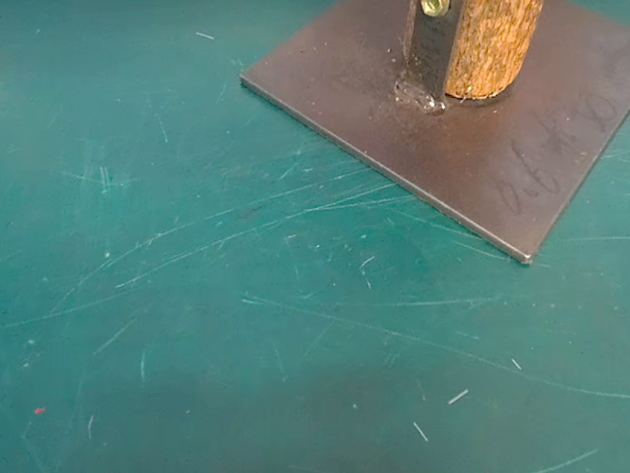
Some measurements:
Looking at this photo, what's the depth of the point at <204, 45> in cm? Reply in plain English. It's 25.1 cm away.
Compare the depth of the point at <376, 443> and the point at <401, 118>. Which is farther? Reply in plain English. The point at <401, 118>, by depth.
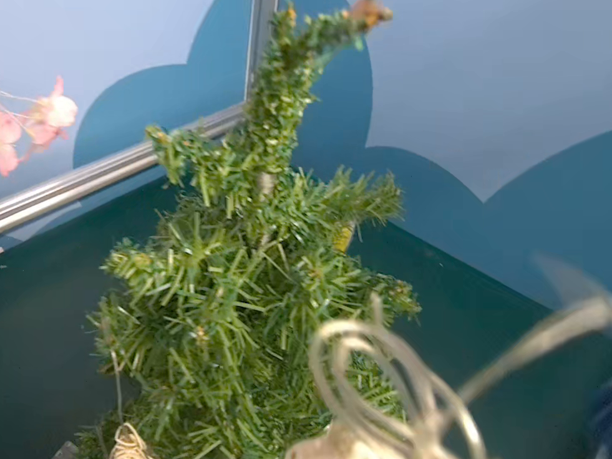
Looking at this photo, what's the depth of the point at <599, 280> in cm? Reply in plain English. It's 67.3 cm away.
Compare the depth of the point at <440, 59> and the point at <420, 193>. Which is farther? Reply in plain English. The point at <420, 193>, by depth.
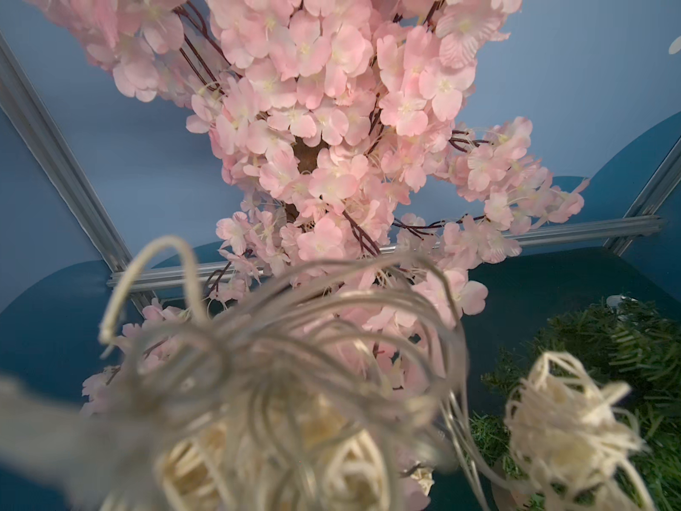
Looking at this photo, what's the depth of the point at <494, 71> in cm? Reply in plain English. It's 48.9 cm away.
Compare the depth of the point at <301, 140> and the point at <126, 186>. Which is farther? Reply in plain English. The point at <126, 186>, by depth.
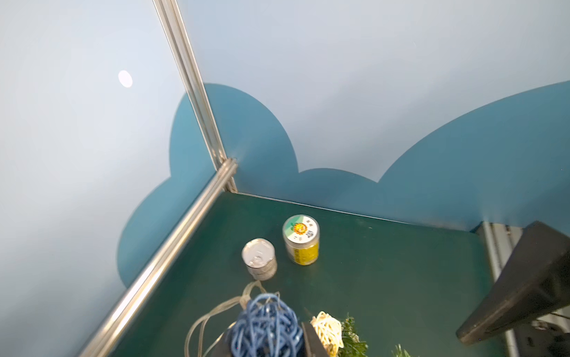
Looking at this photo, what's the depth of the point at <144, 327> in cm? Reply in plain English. It's 47.6 cm away.
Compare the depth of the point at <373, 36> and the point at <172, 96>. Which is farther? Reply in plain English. The point at <172, 96>, by depth.
